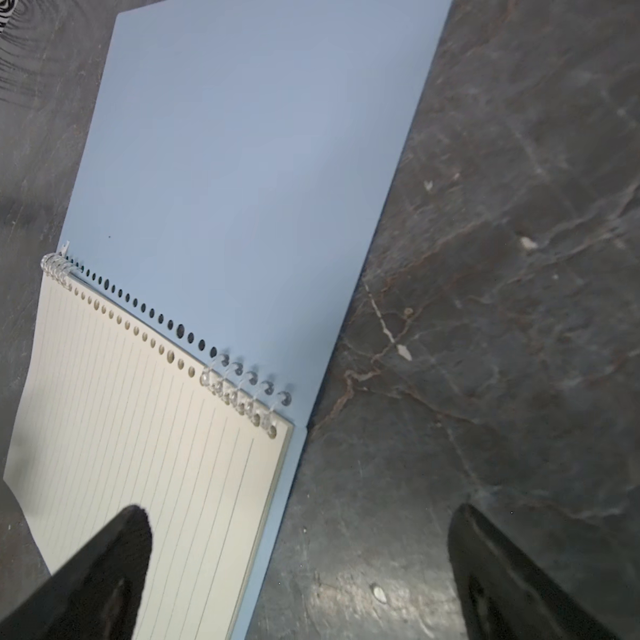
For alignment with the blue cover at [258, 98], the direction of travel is left.
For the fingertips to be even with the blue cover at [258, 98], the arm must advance 14.1 cm.
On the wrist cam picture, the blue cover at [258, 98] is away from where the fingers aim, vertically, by 9.9 cm up.
